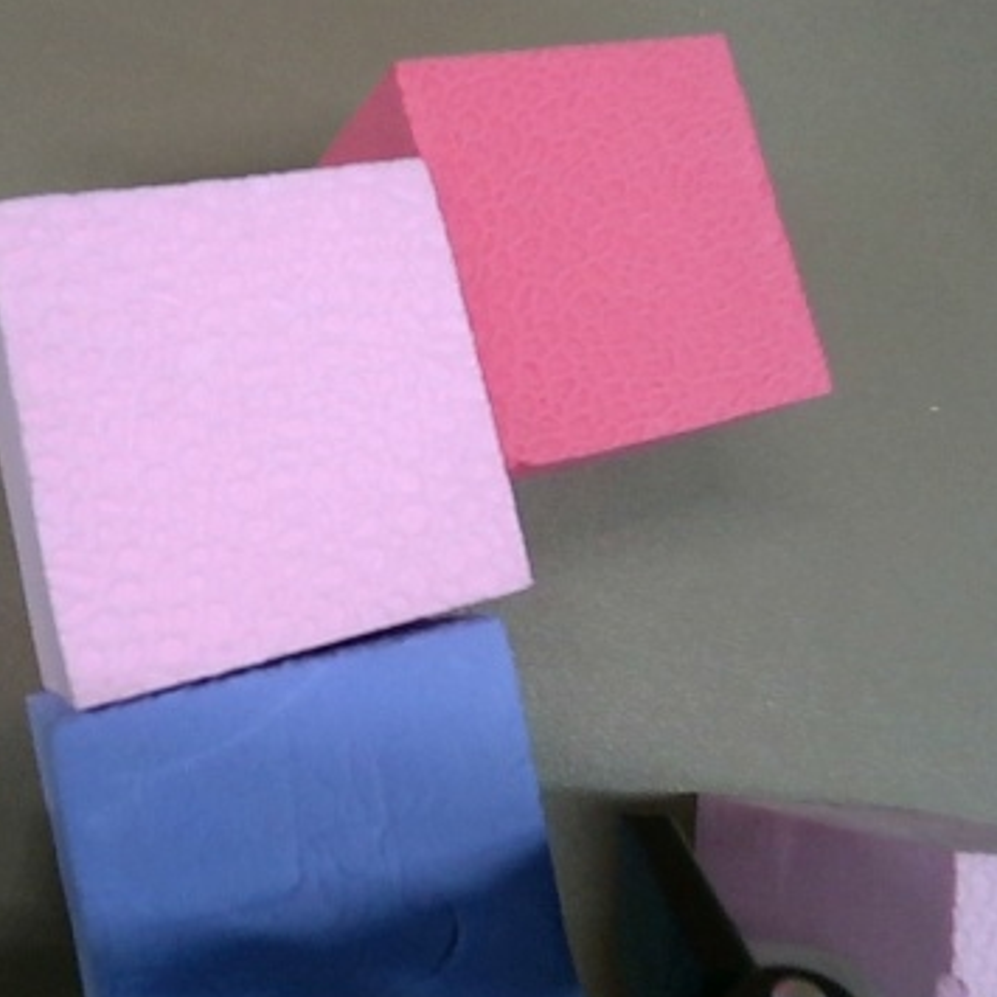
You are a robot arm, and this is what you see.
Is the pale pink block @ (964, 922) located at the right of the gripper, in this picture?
Yes
